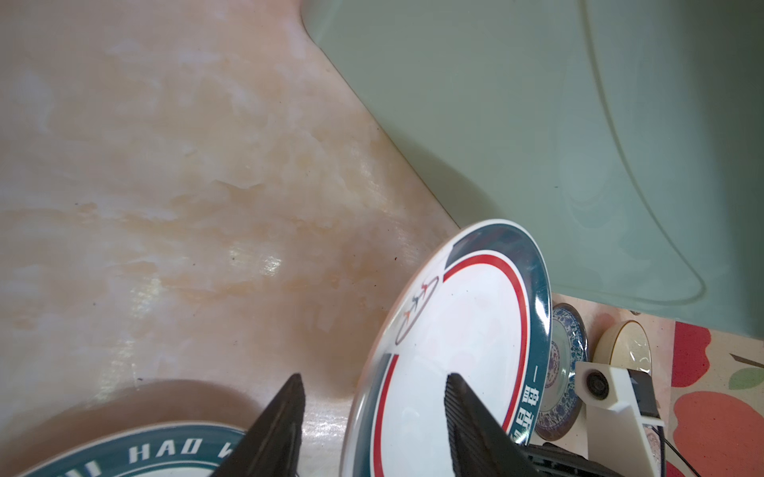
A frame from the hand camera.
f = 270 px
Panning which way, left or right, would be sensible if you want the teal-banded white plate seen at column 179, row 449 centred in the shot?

Left.

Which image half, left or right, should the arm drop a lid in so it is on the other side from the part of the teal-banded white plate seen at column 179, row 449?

Right.

